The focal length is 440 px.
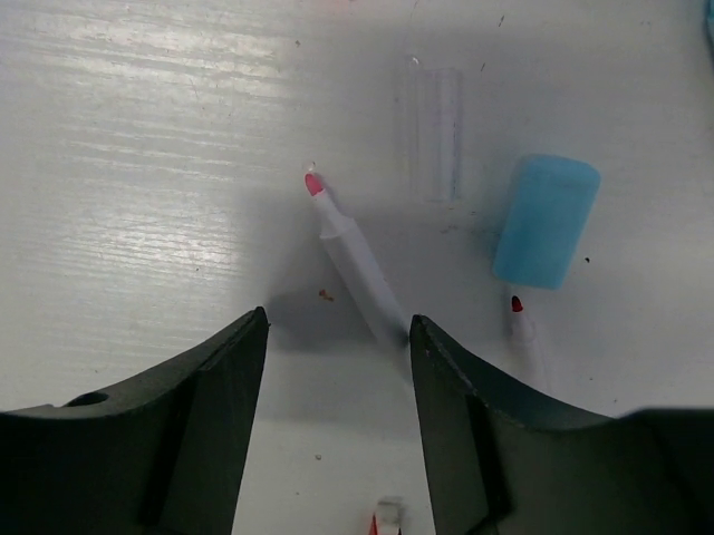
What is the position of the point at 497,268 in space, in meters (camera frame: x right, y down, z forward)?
(0.047, -0.001, 0.146)

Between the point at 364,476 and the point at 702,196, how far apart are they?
16.9 cm

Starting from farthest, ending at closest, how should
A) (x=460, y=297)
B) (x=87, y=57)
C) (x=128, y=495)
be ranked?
(x=460, y=297)
(x=87, y=57)
(x=128, y=495)

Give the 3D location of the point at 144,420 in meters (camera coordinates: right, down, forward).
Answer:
(-0.032, 0.023, 0.066)

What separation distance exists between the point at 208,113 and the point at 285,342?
8.3 cm

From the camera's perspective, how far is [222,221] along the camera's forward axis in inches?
5.69

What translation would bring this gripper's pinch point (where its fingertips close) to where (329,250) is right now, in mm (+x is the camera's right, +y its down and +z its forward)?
(-3, -25, 1)

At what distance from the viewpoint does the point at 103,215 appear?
0.142 m

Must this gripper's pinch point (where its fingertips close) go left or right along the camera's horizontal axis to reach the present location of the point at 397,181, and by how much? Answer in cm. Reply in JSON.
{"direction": "right", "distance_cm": 2.0}

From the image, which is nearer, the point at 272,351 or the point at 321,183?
the point at 321,183

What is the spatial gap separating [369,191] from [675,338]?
13.6 cm

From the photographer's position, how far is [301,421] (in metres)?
0.177

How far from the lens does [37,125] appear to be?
13.1 cm

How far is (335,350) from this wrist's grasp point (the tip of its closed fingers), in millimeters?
20

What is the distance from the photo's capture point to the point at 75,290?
15.1 centimetres

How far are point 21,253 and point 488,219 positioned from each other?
0.158 m

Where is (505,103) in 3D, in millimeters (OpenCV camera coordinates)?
(47, -52, 135)

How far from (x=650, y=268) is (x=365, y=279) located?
0.346 feet

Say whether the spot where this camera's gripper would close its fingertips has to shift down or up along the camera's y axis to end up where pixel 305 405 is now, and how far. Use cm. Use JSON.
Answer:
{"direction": "down", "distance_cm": 3.6}

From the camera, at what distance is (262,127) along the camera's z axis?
0.134 m

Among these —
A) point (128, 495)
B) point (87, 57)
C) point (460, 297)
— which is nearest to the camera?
point (128, 495)

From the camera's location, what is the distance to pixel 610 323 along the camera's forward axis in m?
0.167

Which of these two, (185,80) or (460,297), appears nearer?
(185,80)

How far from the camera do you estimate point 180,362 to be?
9.7cm

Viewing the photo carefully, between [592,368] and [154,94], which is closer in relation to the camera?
[154,94]

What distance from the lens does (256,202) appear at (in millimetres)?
143

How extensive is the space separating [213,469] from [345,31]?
12.1 cm
